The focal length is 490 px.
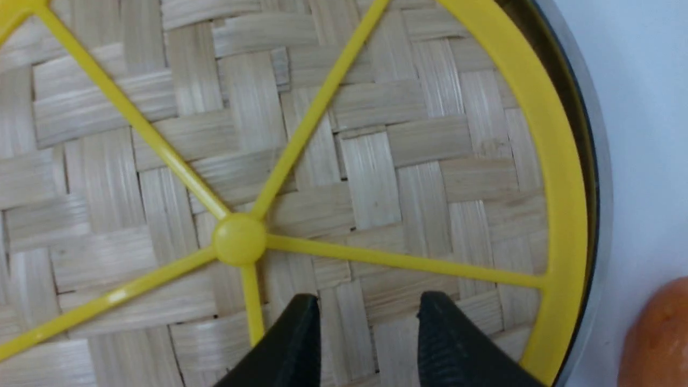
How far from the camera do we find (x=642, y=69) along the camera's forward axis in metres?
0.275

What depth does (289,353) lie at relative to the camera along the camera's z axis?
86 millimetres

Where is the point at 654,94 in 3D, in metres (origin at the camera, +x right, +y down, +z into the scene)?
(0.172, -0.062, 0.280)

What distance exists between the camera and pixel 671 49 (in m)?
0.281

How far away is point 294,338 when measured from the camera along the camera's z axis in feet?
0.299

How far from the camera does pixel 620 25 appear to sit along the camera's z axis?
0.880 ft

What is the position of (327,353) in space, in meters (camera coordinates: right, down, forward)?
(-0.008, 0.047, 0.150)

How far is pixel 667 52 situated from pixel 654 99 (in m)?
0.028

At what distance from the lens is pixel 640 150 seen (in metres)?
0.275

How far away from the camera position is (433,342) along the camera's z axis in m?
0.101

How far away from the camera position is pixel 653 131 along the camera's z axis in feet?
0.915

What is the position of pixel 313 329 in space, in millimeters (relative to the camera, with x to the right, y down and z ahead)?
(-9, 26, 101)

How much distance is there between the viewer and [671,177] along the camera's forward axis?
0.277 metres

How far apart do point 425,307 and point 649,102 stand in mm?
241
